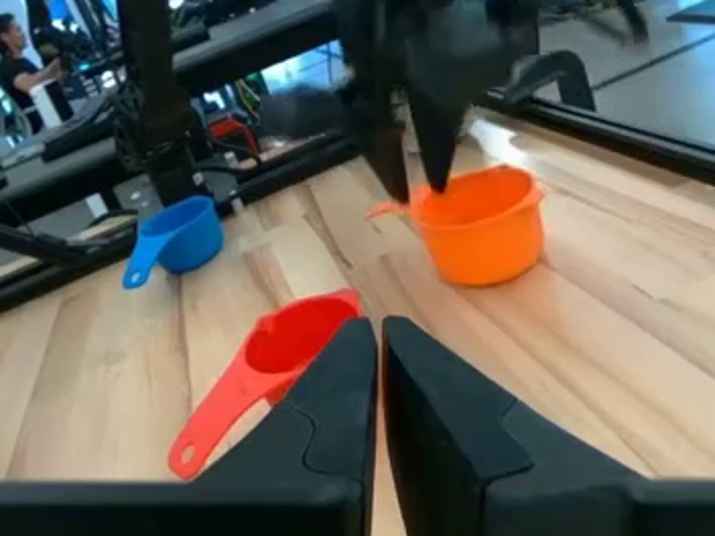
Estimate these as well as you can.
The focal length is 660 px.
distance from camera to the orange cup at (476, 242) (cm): 42
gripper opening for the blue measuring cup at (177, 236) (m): 0.09
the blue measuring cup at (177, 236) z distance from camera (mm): 626
